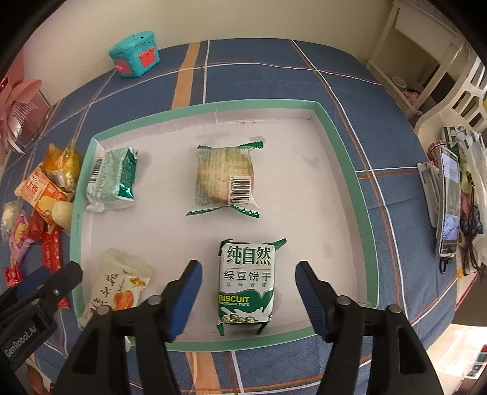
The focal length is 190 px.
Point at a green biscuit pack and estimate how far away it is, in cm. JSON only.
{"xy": [246, 286], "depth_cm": 12.6}
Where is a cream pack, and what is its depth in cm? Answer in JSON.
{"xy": [115, 286], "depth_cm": 12.4}
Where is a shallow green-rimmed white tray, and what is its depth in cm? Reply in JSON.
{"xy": [322, 157], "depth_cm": 19.0}
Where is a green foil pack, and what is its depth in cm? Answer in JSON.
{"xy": [113, 178], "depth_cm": 14.6}
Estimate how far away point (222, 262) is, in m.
0.132
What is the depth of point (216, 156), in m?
0.157
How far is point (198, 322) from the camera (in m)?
0.140
